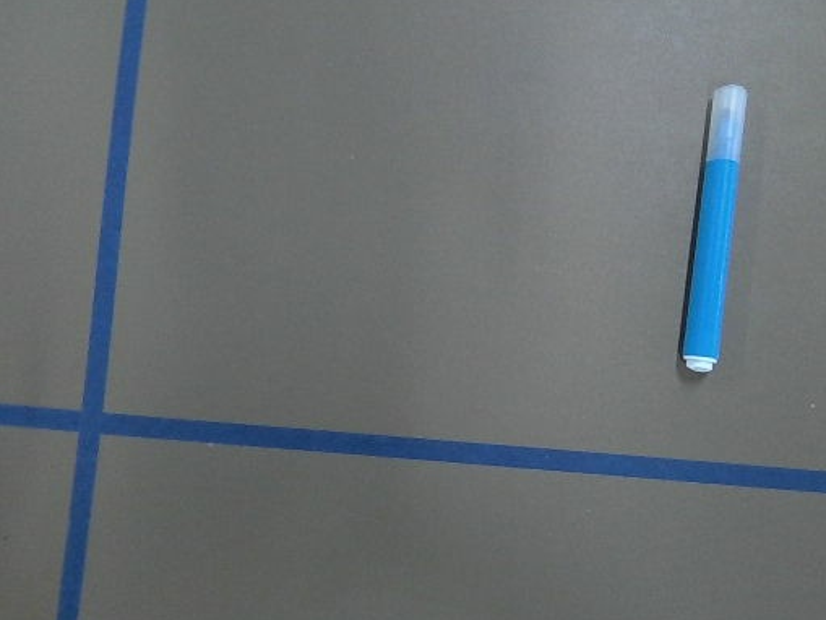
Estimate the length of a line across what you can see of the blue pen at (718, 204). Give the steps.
Physical size ≈ 13.5 cm
Endpoints: (698, 372), (733, 85)
Size in pixels = √((733 − 698)² + (372 − 85)²) = 289 px
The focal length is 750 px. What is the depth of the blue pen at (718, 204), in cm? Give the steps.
Distance from the camera = focal length × physical size / size in pixels = 750 × 13.5 / 289 = 35.0 cm
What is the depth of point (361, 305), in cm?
35.3
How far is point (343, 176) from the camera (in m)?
0.358
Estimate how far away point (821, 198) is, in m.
0.355
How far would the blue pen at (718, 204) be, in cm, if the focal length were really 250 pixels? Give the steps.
Distance from the camera = focal length × physical size / size in pixels = 250 × 13.5 / 289 = 11.7 cm
